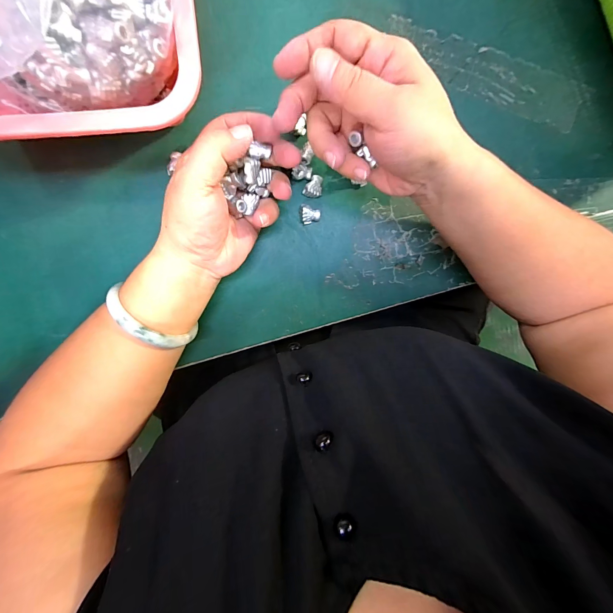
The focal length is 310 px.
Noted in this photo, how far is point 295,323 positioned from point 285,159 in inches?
5.48

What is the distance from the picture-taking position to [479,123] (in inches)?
11.34

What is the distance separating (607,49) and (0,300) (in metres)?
0.573

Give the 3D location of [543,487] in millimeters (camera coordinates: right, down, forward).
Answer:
(116, 88, 150)

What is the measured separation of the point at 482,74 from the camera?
10.70 inches

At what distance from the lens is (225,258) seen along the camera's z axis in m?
0.225

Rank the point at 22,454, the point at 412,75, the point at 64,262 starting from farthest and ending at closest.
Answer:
the point at 64,262 > the point at 22,454 > the point at 412,75

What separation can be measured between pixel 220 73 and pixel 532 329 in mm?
356

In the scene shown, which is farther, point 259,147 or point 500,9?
point 500,9

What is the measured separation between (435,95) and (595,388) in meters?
0.211

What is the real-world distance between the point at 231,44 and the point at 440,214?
0.223 metres

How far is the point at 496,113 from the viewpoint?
0.280 m

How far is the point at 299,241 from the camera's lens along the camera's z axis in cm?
28.0

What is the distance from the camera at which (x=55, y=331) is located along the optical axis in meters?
0.270

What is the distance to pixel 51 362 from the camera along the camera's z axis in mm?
220

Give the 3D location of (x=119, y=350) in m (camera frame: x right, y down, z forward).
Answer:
(-0.132, 0.031, 0.216)

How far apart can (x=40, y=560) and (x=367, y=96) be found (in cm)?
31.1

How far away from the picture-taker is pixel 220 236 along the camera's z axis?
0.208 m

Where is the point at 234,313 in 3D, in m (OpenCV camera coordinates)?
(-0.065, 0.006, 0.279)

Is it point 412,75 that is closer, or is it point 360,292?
point 412,75

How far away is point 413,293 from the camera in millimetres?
295

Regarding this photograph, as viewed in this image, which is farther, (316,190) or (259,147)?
(316,190)

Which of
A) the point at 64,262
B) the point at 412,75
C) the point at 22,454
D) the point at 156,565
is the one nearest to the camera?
the point at 156,565
